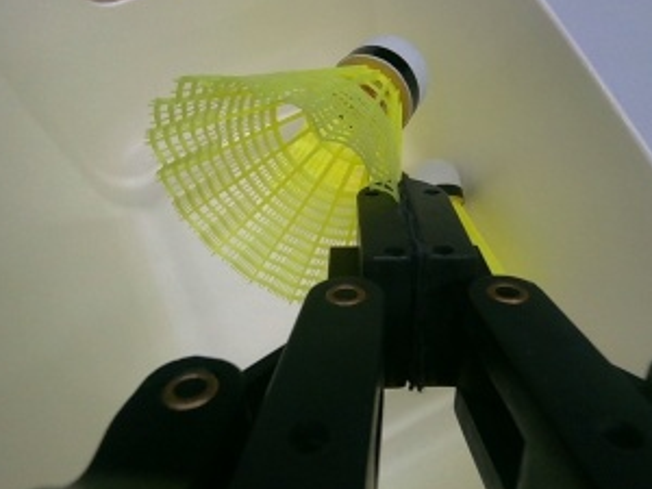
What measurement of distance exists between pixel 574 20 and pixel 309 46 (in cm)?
19.0

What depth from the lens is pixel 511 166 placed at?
182 mm

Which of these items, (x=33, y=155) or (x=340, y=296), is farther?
(x=33, y=155)

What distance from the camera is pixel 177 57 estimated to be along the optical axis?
0.25 metres

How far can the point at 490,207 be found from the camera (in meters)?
0.21

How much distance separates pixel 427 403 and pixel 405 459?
29mm

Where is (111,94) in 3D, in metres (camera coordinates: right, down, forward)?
(-0.109, -0.077, 0.250)

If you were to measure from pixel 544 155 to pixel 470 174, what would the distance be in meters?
0.06

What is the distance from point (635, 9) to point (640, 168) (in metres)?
0.27

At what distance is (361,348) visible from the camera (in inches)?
2.56

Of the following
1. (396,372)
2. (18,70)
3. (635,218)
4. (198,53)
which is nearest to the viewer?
(396,372)

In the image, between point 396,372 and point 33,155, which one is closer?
point 396,372

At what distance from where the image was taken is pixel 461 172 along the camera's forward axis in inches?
8.85

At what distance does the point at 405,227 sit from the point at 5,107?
0.20 metres

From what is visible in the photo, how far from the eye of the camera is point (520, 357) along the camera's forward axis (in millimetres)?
60

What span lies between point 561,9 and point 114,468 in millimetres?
372

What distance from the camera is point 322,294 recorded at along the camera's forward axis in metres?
0.08

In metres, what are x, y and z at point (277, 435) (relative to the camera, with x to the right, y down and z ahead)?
(-0.005, 0.021, 0.052)

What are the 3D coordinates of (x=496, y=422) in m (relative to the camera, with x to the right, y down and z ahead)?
(0.026, 0.027, 0.069)

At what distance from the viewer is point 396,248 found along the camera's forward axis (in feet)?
0.29

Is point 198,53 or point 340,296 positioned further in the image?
point 198,53

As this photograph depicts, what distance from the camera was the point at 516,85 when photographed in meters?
0.16

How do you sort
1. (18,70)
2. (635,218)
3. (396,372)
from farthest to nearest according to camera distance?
(18,70) → (635,218) → (396,372)
